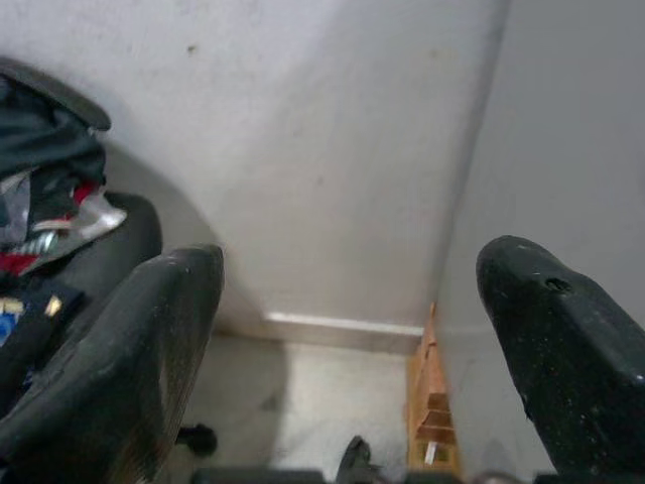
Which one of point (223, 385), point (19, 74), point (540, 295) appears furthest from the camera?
point (223, 385)

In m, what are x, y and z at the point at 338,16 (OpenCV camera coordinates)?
(0.016, -0.287, 0.518)

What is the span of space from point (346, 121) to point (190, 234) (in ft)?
1.254

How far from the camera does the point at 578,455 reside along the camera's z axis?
69 mm

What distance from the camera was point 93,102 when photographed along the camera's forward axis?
0.586m

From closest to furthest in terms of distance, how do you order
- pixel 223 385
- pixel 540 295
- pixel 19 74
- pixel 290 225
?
pixel 540 295 < pixel 19 74 < pixel 290 225 < pixel 223 385

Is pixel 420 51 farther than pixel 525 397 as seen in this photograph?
Yes

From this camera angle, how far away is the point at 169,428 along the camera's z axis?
7.6 centimetres

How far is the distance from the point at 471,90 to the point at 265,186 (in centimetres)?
35.3

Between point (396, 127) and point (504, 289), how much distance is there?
0.553m

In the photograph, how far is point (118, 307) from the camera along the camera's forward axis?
6.5 centimetres

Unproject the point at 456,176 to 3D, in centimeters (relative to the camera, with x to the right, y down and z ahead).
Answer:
(20.5, -10.6, 65.0)

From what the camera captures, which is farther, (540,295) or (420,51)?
(420,51)

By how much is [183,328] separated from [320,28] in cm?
54.0

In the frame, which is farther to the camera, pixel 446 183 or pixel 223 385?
pixel 223 385

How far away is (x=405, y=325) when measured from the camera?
2.956ft

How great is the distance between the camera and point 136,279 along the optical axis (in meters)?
0.073

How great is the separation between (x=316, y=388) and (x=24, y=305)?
2.009 feet

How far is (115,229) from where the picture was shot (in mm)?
560

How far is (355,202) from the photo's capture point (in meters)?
0.709

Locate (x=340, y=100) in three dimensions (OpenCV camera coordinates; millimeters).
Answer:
(21, -206, 591)

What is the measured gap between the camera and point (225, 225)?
776 millimetres

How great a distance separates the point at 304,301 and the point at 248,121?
1.348 feet
